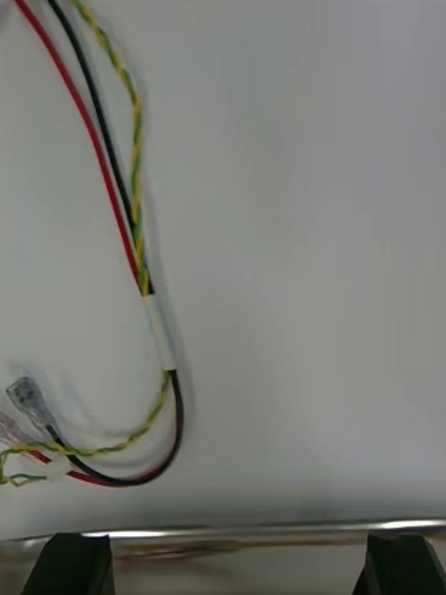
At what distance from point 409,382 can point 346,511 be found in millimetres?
51

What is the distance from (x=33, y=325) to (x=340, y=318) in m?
0.093

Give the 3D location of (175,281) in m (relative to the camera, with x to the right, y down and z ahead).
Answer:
(-0.014, -0.005, 0.164)

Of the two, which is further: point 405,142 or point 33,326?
point 33,326

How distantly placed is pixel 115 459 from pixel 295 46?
13.8 centimetres

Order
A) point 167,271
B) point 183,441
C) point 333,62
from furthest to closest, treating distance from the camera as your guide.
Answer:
point 183,441
point 167,271
point 333,62

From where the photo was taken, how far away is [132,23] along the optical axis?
0.140m

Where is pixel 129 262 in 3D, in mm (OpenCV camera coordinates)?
(-27, -10, 163)

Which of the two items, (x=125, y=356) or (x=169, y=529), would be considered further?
(x=169, y=529)

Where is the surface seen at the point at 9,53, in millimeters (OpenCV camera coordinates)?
(-56, -64, 146)

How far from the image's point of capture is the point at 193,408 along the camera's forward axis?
178 millimetres

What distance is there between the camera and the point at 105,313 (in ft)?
0.560

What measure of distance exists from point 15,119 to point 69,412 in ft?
0.301

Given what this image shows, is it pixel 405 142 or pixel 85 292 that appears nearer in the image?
pixel 405 142

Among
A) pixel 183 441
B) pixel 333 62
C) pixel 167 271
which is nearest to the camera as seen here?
pixel 333 62

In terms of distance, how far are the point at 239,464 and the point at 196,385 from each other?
1.22 inches

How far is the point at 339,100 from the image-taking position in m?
0.139

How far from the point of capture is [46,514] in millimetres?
201

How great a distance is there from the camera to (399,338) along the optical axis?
0.527 ft

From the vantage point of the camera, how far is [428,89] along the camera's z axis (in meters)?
0.135

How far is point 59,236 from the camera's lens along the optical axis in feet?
0.536

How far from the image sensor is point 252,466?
0.183 metres
